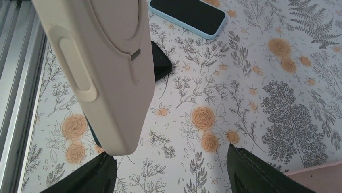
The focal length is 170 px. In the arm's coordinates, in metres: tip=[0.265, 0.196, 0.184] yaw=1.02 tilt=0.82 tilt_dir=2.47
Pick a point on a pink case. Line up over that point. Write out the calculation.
Pink case: at (318, 176)
Where the gripper would land: (161, 163)
Gap right in the picture ≈ 0.239 m
Gap up in the picture ≈ -0.019 m
Picture right, in the arm's axes = (cos(yaw), sin(yaw)) = (cos(1.02), sin(1.02)) = (0.523, 0.852)
Picture up, in the arm's axes = (-sin(yaw), cos(yaw)) = (-0.852, 0.523)
Move = gap right · picture right + gap up · picture up = 0.239 · (0.523, 0.852) + (-0.019) · (-0.852, 0.523) = (0.141, 0.194) m
Target = tip + move = (0.265, 0.196) + (0.141, 0.194) = (0.406, 0.390) m
Distance to move = √(0.141² + 0.194²) = 0.240 m
Lined up before moving (within 0.02 m)? 0.240 ≥ 0.02, so no
